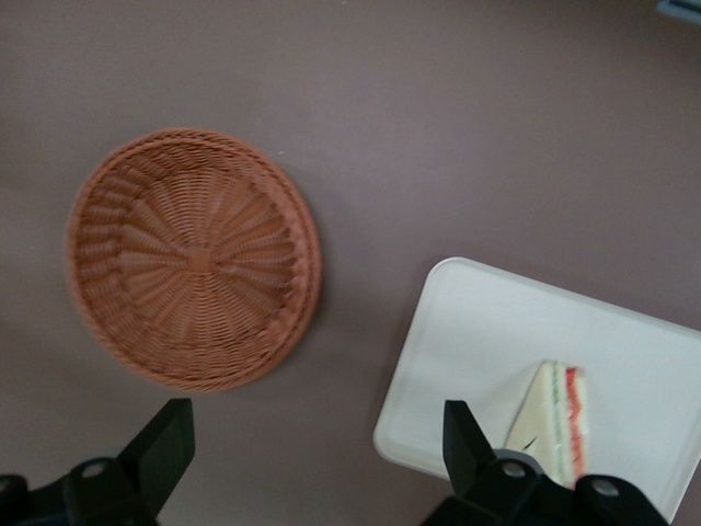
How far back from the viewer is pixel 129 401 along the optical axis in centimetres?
55.0

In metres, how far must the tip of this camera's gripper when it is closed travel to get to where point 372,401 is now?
0.384

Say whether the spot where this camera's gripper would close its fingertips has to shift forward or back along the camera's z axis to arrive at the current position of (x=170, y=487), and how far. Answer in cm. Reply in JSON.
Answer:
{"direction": "back", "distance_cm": 3.6}

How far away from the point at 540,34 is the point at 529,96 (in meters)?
0.067

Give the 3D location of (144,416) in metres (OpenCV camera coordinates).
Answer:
(-0.274, 0.194, 0.552)

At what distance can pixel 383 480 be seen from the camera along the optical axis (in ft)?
1.772

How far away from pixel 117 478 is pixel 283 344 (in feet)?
1.217

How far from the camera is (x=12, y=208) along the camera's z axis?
530 millimetres

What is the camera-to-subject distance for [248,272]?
507 mm

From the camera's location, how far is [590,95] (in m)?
0.470

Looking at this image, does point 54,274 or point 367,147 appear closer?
point 367,147

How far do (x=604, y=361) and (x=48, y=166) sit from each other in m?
0.715

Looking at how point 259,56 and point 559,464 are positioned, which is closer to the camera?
point 559,464

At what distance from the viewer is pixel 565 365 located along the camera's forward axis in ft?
1.662

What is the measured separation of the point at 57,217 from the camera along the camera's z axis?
0.527m

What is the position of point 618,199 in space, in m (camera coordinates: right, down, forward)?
(0.302, -0.078, 0.481)

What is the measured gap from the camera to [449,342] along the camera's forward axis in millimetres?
512

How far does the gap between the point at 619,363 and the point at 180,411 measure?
528 mm

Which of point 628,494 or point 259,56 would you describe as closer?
point 628,494

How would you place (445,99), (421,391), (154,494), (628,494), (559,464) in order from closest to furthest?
(628,494), (154,494), (559,464), (445,99), (421,391)

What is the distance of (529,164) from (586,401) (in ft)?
0.959

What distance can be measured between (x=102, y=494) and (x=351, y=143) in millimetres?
448

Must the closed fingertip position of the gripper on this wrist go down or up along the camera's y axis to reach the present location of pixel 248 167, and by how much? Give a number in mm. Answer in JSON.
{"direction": "up", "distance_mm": 164}

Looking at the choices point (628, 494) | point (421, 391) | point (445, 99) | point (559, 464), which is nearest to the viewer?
point (628, 494)

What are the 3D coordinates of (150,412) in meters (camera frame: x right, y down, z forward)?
(-0.264, 0.187, 0.550)

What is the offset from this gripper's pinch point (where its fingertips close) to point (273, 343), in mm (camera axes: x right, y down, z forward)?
(-80, 33, 324)

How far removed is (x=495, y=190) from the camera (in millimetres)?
489
